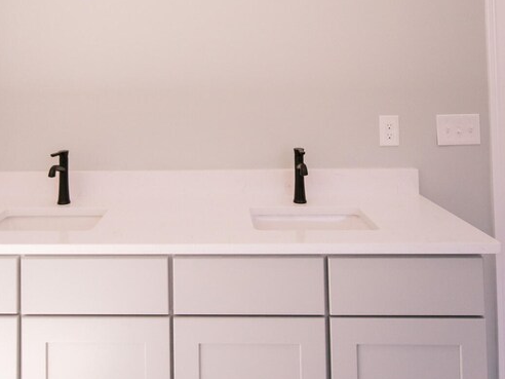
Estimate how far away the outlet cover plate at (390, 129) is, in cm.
229.7
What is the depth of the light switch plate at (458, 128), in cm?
228.7
